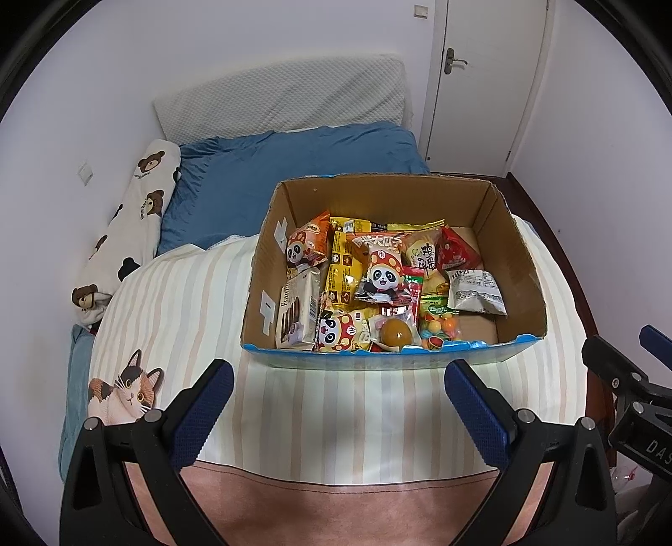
**Work out how far the bear-print pillow at (x=133, y=218) is from the camera's viewpoint. (Unit: meters) Leave out the unit.**
0.88

**Nearer to camera: the open cardboard box at (x=521, y=255), or the striped blanket at (x=180, y=303)?**
open cardboard box

**Depth estimate for the white biscuit pack at (x=295, y=313), please. (Unit: meters) Leave out the unit.**
0.32

**Let me check the distance from the white biscuit pack at (x=295, y=313) to the surface at (x=168, y=121). (Unit: meters) Leave out the unit.**
1.70

**Please tell me the depth of the white headboard cushion at (x=277, y=97) as seen from the camera. (Unit: meters) Leave out the unit.**
1.18

**The white headboard cushion at (x=277, y=97) and the bear-print pillow at (x=133, y=218): distance, in meters? Leave out the unit.**
1.03

**Between the open cardboard box at (x=521, y=255) and the red panda bag at (x=381, y=277), what's the distance, in meters? Leave out the unit.**
0.19

**Depth of the red panda bag at (x=381, y=277) from the viewer, in meters? Leave out the unit.**
0.31

